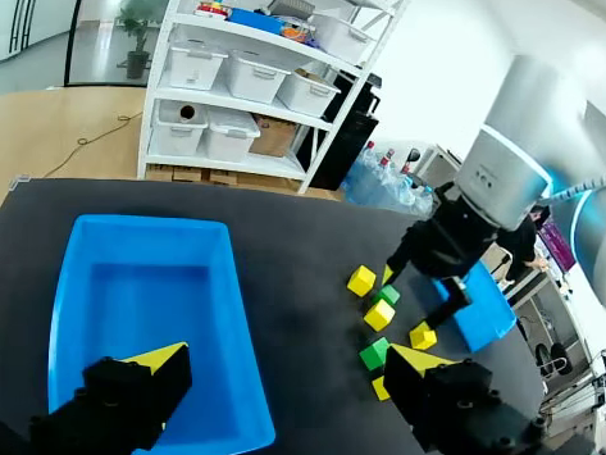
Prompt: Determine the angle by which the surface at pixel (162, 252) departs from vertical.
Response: roughly 4 degrees

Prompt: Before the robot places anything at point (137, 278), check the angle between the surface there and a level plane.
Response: roughly 1 degree

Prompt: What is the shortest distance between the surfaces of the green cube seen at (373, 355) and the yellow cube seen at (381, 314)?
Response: roughly 1.4 inches

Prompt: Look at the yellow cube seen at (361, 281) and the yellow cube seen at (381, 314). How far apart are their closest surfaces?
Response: roughly 1.1 inches

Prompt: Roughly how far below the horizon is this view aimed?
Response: roughly 36 degrees

